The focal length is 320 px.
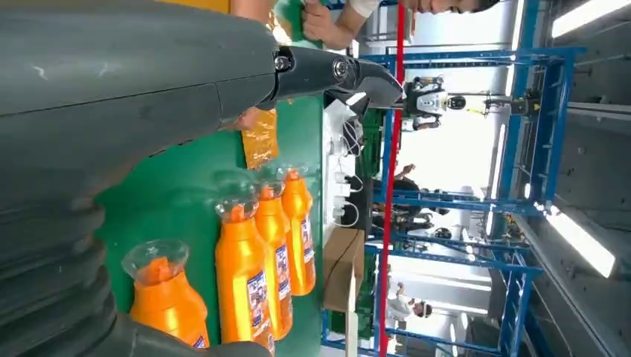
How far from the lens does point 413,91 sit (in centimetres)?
362.3

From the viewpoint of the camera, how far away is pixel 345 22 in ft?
2.573

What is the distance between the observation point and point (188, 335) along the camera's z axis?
0.309 m

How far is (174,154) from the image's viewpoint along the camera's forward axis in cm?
37.7

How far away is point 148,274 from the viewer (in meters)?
0.302

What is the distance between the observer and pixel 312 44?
0.798m
